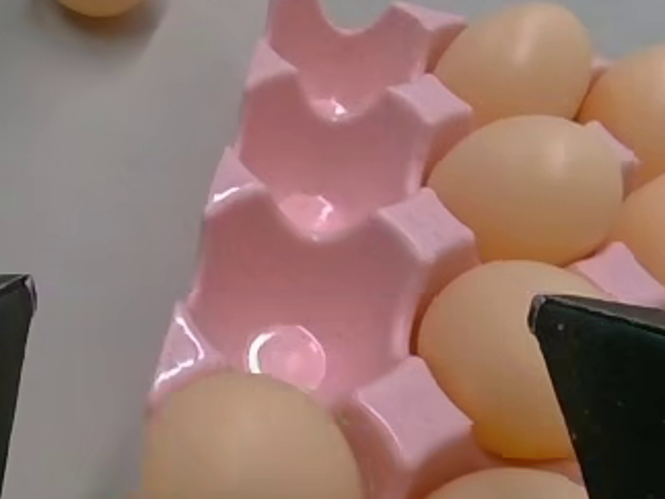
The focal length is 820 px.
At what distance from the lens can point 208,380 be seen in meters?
0.137

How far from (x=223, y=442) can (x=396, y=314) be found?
2.27 inches

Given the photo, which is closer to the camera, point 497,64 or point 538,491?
point 538,491

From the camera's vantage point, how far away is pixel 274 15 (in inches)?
9.28

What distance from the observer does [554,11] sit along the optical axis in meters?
0.230

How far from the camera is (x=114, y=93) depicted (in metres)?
0.233

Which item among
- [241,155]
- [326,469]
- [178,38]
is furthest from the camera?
[178,38]

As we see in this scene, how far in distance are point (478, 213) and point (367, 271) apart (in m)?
0.029

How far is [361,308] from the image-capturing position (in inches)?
6.94

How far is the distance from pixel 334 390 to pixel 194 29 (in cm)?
13.9

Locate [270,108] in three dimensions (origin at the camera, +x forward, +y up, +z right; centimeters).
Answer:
(20.7, 3.6, -1.6)

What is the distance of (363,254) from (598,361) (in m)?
0.089

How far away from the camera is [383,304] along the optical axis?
174 mm

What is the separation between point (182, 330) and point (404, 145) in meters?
0.083

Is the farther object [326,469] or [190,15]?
[190,15]

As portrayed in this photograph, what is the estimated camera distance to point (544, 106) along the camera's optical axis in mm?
221

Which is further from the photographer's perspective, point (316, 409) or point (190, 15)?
point (190, 15)

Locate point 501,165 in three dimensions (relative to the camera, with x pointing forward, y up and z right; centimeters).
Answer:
(18.8, 1.9, 3.7)

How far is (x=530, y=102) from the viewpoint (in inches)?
8.67

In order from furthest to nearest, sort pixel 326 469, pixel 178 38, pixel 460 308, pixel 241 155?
pixel 178 38 > pixel 241 155 > pixel 460 308 > pixel 326 469

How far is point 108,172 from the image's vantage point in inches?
8.44

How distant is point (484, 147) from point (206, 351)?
8.4cm

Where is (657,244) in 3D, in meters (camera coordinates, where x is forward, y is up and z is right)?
(0.195, 0.001, 0.073)
